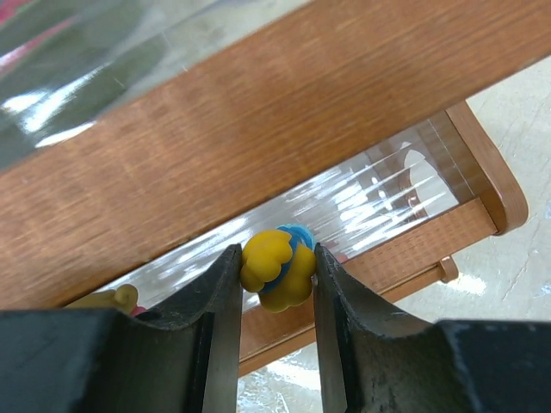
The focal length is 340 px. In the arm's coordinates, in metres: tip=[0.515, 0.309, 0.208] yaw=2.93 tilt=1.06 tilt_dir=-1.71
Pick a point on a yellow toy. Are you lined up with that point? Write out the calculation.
Yellow toy: pixel (278, 268)
Going straight down, the gripper lands at: (279, 252)
Offset right in the image: about 0.003 m
Offset up in the image: about -0.008 m
Image right, in the arm's axes = (cos(yaw), sin(yaw)) = (cos(2.93), sin(2.93)) = (-0.978, 0.210)
Image up, in the arm's axes = (-sin(yaw), cos(yaw)) = (-0.210, -0.978)
Move = offset right * image right + offset up * image up = 0.003 * (-0.978, 0.210) + (-0.008) * (-0.210, -0.978) = (-0.001, 0.008) m
Target = tip + move = (0.515, 0.309) + (-0.001, 0.008) = (0.514, 0.317) m
Length of the move = sqrt((-0.001)^2 + 0.008^2) = 0.008 m
Lined up (within 0.02 m)? 0.008 < 0.02, so yes
